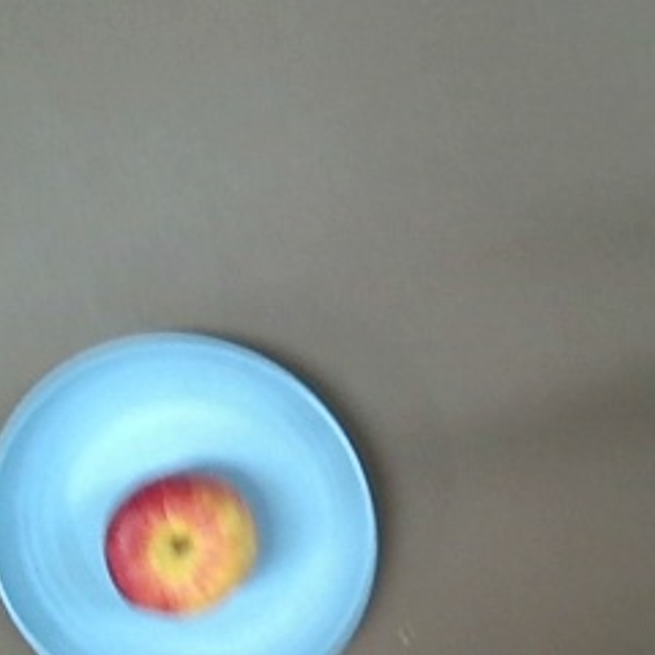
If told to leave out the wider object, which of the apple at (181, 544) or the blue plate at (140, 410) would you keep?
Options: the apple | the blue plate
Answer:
the apple
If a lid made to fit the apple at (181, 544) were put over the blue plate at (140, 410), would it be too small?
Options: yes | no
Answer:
yes
